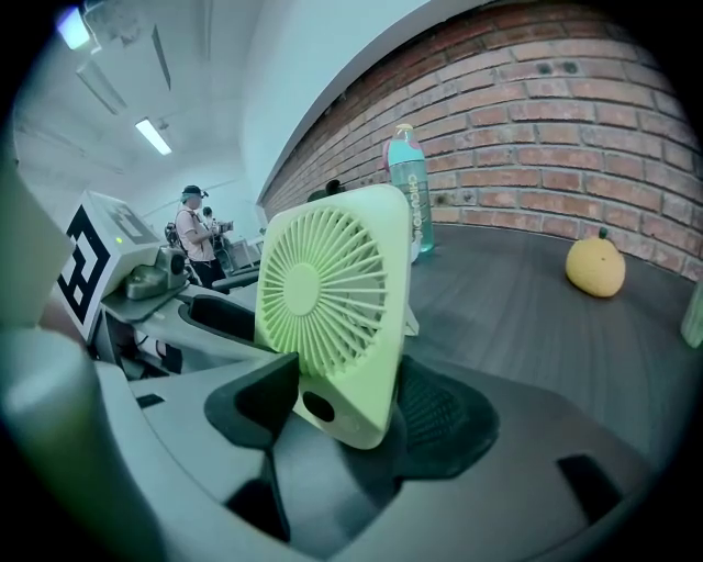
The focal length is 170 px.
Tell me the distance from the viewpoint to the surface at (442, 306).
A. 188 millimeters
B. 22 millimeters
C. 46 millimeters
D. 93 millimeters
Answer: A
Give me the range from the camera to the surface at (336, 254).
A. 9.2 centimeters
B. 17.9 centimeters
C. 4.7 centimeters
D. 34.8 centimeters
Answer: A
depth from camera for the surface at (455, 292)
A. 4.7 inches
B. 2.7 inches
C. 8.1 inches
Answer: C
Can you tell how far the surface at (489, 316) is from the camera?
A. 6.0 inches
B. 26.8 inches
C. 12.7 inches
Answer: A
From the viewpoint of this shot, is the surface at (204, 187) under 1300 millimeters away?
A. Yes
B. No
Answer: B
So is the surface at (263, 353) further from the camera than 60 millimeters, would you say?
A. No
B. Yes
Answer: B
